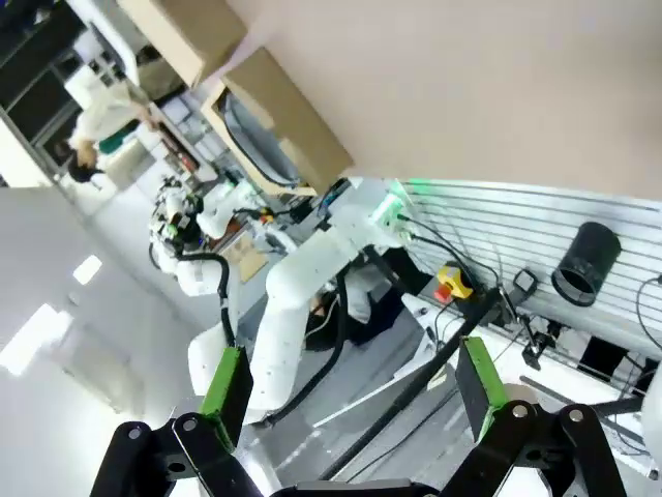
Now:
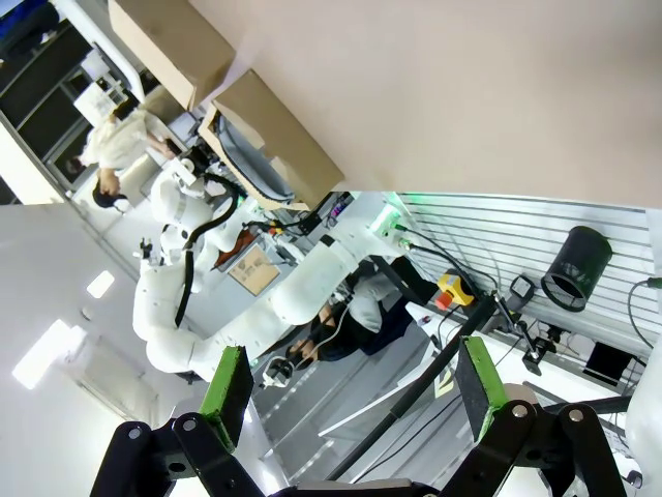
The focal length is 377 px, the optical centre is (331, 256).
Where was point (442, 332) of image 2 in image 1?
[439, 325]
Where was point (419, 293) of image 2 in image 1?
[410, 285]
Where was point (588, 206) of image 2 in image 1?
[599, 202]
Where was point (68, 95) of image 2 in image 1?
[59, 78]
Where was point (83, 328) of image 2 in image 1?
[70, 314]
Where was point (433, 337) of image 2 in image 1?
[429, 329]
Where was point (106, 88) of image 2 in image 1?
[97, 71]
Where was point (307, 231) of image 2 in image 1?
[299, 219]
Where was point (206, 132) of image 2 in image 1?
[209, 111]
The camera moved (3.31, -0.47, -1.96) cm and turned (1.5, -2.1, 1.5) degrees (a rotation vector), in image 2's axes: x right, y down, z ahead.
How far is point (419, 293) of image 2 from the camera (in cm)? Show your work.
Match in image 1: (410, 285)
Lens distortion: small
With the camera's turn undone = (410, 285) rotated by (-1.5, 2.1, -1.5) degrees = (426, 293)
Shift in x = 426 - 419 = 7 px, too small to triangulate
Depth by eye ≈ 242.7 cm
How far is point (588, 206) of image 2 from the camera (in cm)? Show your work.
Match in image 1: (599, 202)
Lens distortion: too large to triangulate
Depth by eye ≈ 43.1 cm
